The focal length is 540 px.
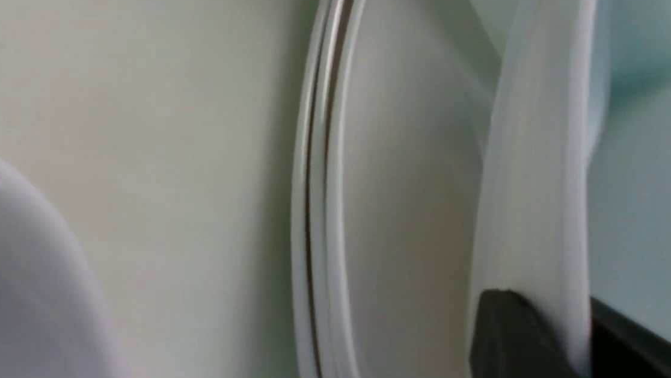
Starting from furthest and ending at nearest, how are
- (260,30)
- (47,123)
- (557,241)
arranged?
(260,30)
(47,123)
(557,241)

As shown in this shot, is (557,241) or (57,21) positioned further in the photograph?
(57,21)

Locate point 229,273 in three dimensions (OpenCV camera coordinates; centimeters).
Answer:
(-3.5, 2.8, 18.0)

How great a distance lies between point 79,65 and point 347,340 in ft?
0.348

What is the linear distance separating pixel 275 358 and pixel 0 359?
0.091m

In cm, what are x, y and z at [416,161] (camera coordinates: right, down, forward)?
(3.9, -1.3, 25.8)

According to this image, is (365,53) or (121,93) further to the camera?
(365,53)

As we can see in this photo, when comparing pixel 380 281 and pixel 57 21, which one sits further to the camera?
pixel 380 281

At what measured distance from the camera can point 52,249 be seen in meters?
0.134

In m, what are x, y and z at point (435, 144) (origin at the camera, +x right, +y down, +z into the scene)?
(0.050, -0.022, 0.275)

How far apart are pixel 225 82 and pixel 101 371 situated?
0.100 meters

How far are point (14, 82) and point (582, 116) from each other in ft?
0.420

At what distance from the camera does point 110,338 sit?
143 mm

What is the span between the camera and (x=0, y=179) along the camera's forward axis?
0.414ft

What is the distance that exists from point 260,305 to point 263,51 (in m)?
0.096

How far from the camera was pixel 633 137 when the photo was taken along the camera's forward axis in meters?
0.368

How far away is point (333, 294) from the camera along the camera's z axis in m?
0.160

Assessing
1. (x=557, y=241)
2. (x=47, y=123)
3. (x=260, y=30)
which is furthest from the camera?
(x=260, y=30)

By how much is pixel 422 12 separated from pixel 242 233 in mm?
154

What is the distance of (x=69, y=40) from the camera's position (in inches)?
5.70

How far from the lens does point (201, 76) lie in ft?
0.596

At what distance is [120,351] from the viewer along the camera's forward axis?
0.145 m

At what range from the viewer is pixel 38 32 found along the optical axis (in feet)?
0.452
